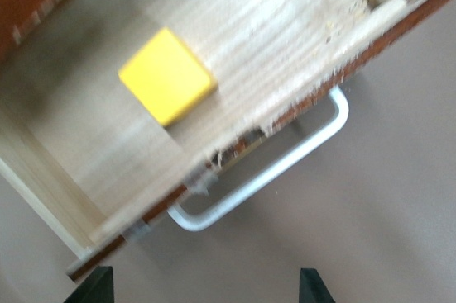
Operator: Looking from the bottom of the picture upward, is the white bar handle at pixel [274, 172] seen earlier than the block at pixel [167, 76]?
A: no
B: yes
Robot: B: yes
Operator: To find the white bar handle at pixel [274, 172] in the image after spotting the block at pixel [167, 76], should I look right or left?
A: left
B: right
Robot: B: right
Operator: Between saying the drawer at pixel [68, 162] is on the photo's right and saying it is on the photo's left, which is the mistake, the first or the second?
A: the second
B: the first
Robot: B: the first
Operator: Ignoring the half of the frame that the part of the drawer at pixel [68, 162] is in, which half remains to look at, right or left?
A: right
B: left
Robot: A: right
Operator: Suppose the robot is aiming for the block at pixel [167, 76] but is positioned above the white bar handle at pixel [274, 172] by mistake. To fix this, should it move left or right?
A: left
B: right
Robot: A: left
